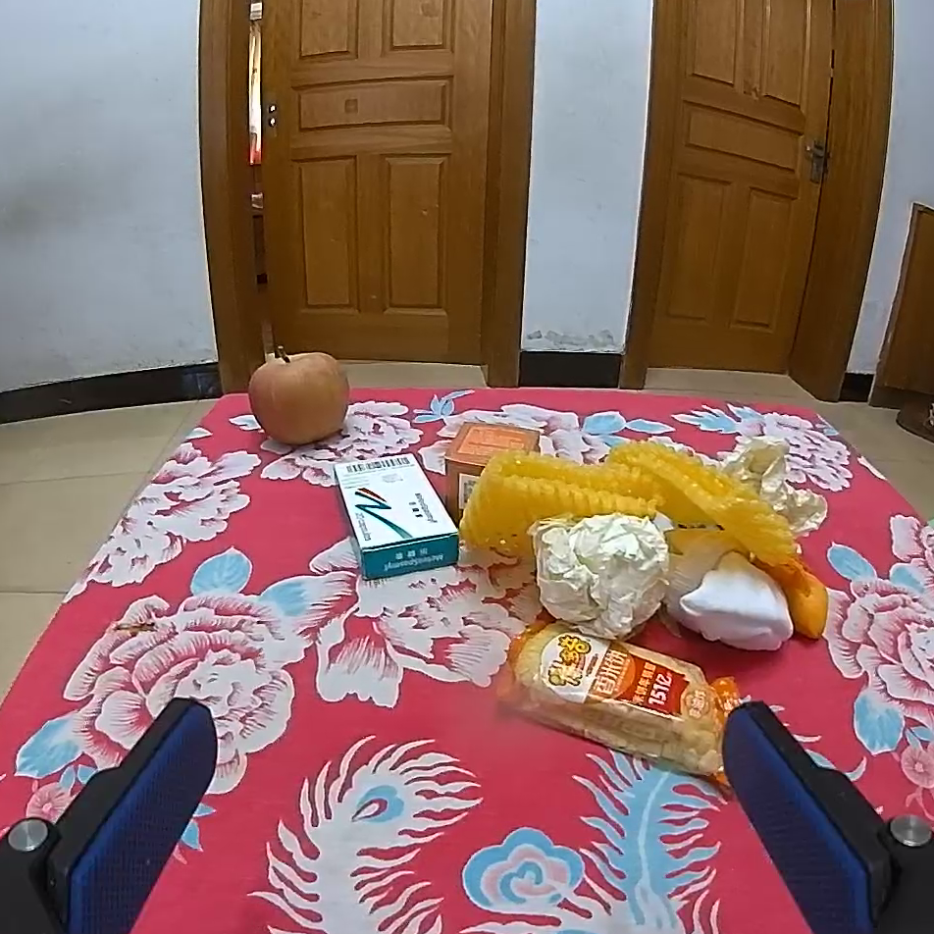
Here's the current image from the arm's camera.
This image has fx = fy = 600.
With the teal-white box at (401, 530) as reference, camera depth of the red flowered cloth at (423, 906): closer.
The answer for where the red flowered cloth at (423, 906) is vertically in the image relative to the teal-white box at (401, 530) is down.
